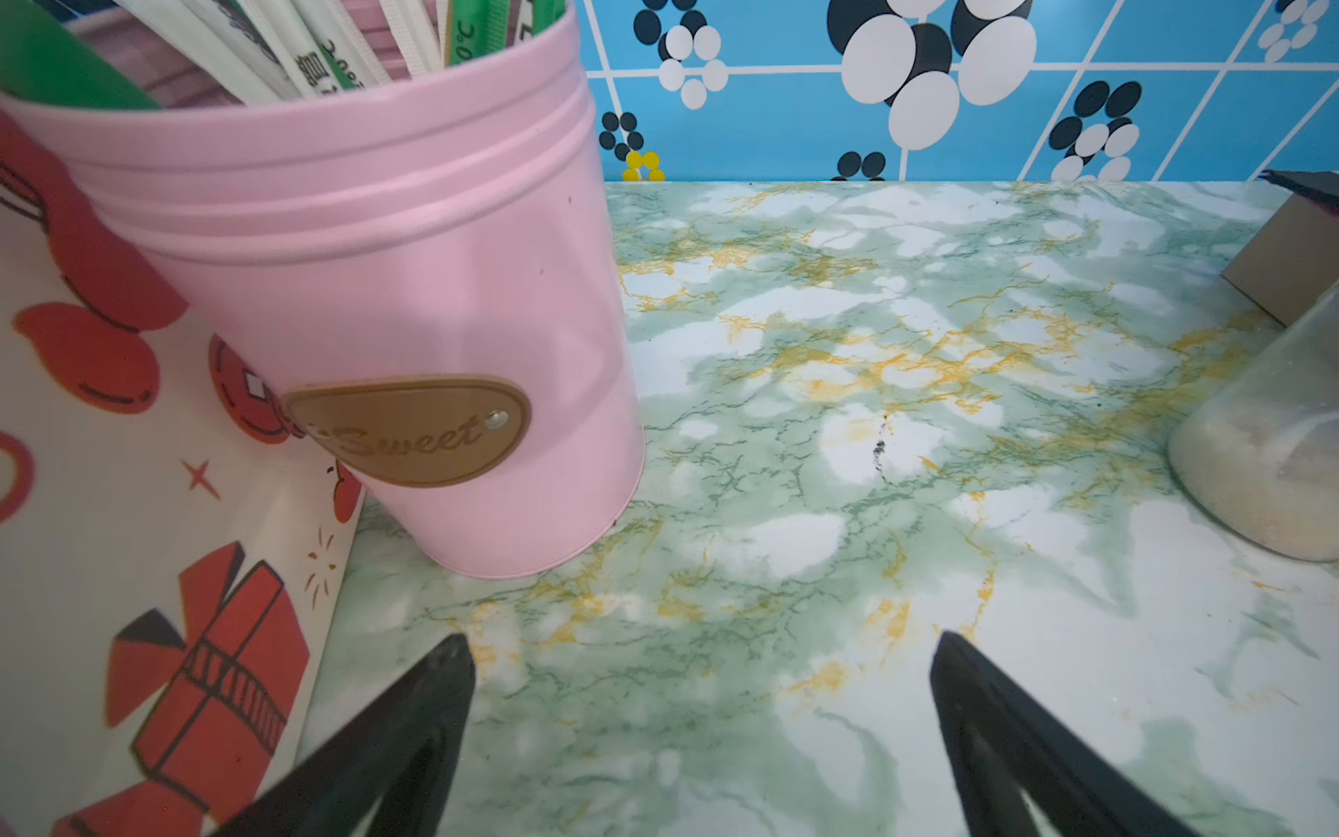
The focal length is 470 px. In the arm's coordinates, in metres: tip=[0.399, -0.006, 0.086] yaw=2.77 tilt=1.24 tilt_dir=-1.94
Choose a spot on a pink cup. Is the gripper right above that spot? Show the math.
Pink cup: pixel (379, 231)
Spot straight below the gripper: (696, 740)
Offset right in the image ≈ -0.056 m
Offset up in the image ≈ 0.048 m
Image right, in the arm's axes = (cos(yaw), sin(yaw)) = (cos(2.77), sin(2.77)) = (-0.932, 0.363)
Image up, in the arm's axes = (-sin(yaw), cos(yaw)) = (-0.363, -0.932)
Move = offset right × image right + offset up × image up = -0.056 × (-0.932, 0.363) + 0.048 × (-0.363, -0.932) = (0.035, -0.065) m
Goal = tip + move = (0.399, -0.006) + (0.035, -0.065) = (0.434, -0.071) m
Length of the move = √(0.035² + (-0.065)²) = 0.074 m
Lined up (within 0.02 m)? 0.074 ≥ 0.02, so no
